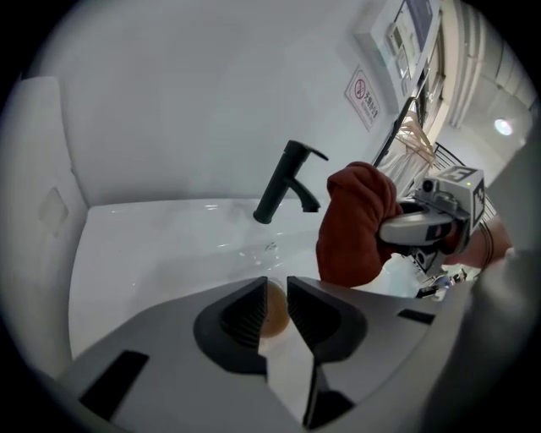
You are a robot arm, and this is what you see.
Q: How far off is the point at (371, 188) from whoever took this picture? Give it in inches. Format: JSON
A: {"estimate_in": 4.3}
Q: The point at (303, 239) closer than 8.9 inches to the lens? Format: JSON
A: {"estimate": false}
Q: How far away from the viewer does the point at (201, 237) sit? Give it in inches. Format: JSON
A: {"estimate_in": 8.1}
Q: camera to the point at (157, 208) distance pls
Give it in inches. Format: JSON
A: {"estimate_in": 7.6}
Q: At what distance from the camera does the point at (273, 212) appear? Give it in inches. Format: JSON
A: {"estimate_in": 11.0}
Q: Which has more distance from the camera: the point at (168, 243) or the point at (239, 119)? Format: JSON
A: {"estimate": "point at (239, 119)"}
Q: Please determine how far apart the point at (157, 208) and the point at (303, 239) are. Give it in inches. Format: JSON
A: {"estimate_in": 13.3}
Q: how far is the point at (371, 188) from the point at (239, 119) in real life
Give it in inches. Format: JSON
A: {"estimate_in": 9.6}
